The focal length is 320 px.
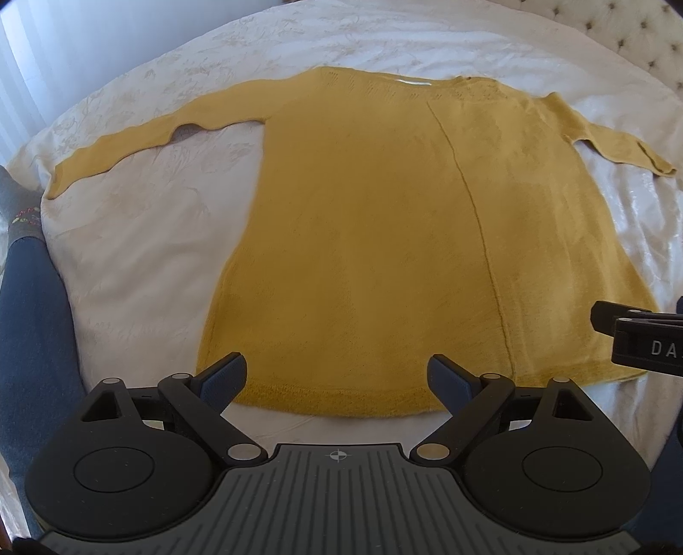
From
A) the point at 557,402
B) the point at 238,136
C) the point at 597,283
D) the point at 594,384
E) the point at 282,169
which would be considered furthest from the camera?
the point at 238,136

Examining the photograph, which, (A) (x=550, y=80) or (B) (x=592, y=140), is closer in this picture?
(B) (x=592, y=140)

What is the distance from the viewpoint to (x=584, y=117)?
391 millimetres

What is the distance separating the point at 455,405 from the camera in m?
0.11

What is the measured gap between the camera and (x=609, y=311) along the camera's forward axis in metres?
0.12

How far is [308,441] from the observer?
172 millimetres

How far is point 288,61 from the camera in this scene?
0.46m

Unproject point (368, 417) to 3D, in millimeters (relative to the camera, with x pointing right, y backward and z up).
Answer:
(16, -178, -84)

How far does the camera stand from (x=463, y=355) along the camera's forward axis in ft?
0.63

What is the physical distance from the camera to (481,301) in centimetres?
21.0

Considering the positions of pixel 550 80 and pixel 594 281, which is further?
pixel 550 80

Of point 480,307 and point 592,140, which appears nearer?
point 480,307

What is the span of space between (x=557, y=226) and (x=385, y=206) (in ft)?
0.54

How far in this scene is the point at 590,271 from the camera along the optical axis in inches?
8.61

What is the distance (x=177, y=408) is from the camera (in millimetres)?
71

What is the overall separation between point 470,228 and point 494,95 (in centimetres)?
31.1

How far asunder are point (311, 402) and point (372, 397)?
0.04 metres

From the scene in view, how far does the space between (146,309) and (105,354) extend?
56 mm

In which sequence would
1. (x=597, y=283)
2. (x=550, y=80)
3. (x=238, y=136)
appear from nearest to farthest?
(x=597, y=283) → (x=238, y=136) → (x=550, y=80)

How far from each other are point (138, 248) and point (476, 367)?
30.1cm

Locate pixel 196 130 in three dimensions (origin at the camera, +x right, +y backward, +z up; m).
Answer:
(-0.188, -0.353, 0.193)

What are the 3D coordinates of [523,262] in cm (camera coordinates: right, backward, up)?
(14.6, -22.5, 1.3)

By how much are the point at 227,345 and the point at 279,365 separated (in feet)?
0.14
